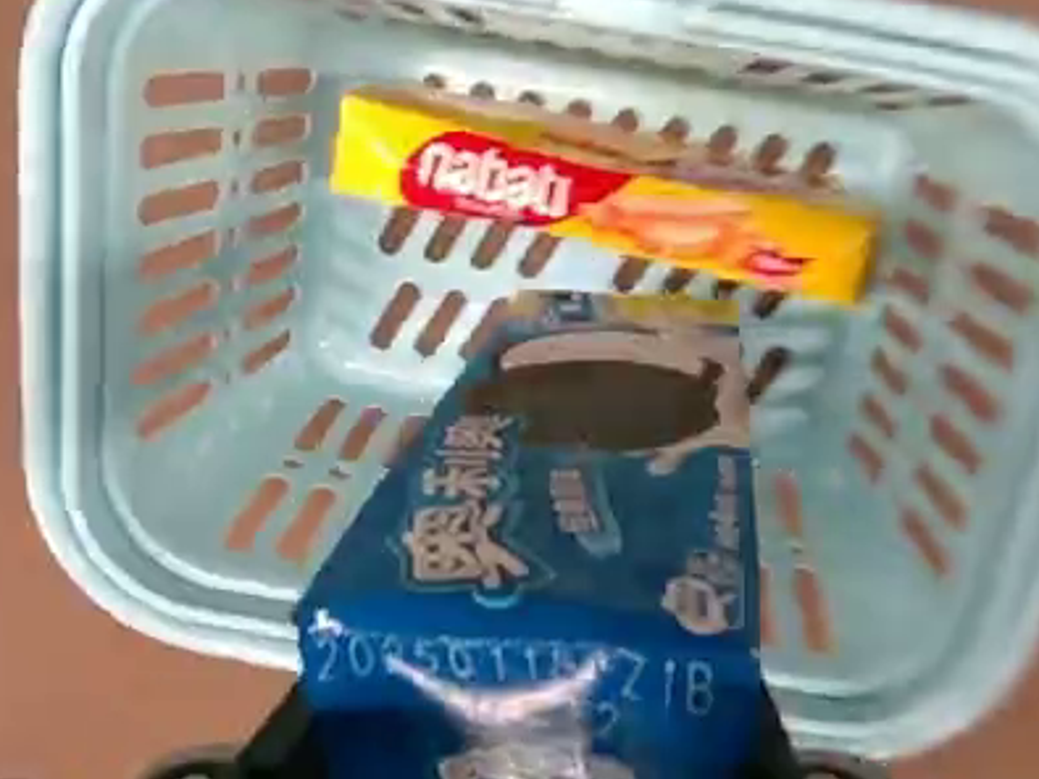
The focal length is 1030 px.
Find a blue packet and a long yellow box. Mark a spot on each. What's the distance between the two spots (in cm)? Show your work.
Blue packet: at (530, 672), depth ≈ 11.6 cm
Long yellow box: at (640, 196), depth ≈ 36.2 cm
Offset in the image plane ≈ 9.6 cm
Depth offset = 36.2 − 11.6 = 24.6 cm
Distance = √(offset in the image plane² + depth offset²) = √(9.6² + 24.6²) = 26.4 cm
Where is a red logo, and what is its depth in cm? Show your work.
Pixel: (466, 172)
Edge pixels: (405, 163), (605, 194)
Size in pixels = √((605 − 405)² + (194 − 163)²) = 202 px
Real size ≈ 7.3 cm
Depth = focal length × real size ÷ size in pixels = 1030 × 7.3 ÷ 202 = 37.2 cm
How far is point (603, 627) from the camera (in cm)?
11.6
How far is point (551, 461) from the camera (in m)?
0.16
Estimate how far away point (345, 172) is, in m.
0.37
